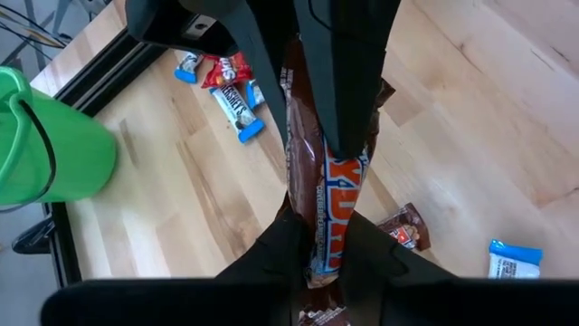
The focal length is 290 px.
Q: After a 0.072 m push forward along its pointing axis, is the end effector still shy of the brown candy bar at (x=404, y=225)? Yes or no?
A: Yes.
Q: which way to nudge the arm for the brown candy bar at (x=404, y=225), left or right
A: Right.
